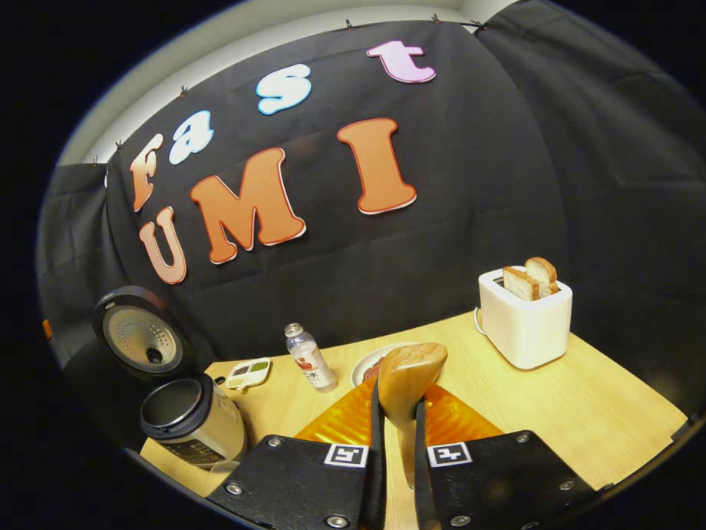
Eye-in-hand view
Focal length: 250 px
- the spot at (536, 365) depth value: 304 millimetres
- the spot at (329, 141) depth from viewpoint: 616 millimetres
- farther one between the wooden spoon at pixel (408, 382) and the spot at (308, 161): The spot at (308, 161)
